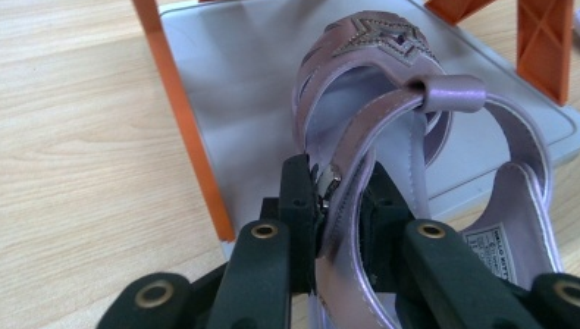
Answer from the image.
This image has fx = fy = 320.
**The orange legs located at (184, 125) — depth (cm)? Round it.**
Approximately 13 centimeters.

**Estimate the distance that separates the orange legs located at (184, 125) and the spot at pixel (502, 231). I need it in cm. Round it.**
Approximately 12 centimeters.

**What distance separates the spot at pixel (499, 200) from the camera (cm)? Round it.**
Approximately 10 centimeters.

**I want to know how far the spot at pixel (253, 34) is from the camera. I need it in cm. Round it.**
Approximately 26 centimeters.

